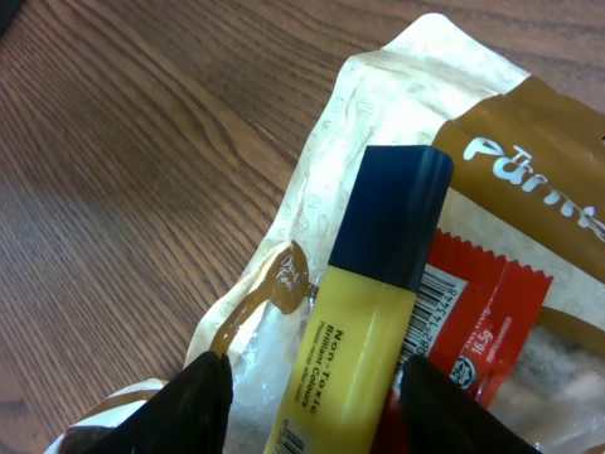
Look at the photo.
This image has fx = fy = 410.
**Looking at this photo, what's the depth of point (368, 121)? (in millimetres) Roughly is fine.**
121

**The yellow highlighter at (366, 290) from the red packet at (485, 317), distance? (in millimetres) Roughly is fine.**
29

**Does the gap between the lens and the yellow highlighter at (366, 290) exceed 46 millimetres? Return a boolean.**
True

**In this photo, does point (303, 260) lie less than 90 millimetres from the point the shot was taken from? Return a boolean.**
False

**how far is the tan pouch at (548, 165) from point (368, 121) in real life
(in millimetres) Roughly is fine.**
51

**Tell me how far into the scene the tan pouch at (548, 165) sits, measured from the camera. (in millimetres) Roughly is fine.**
107

**What's the depth to the red packet at (485, 317)? (in millimetres) Roughly is fine.**
93

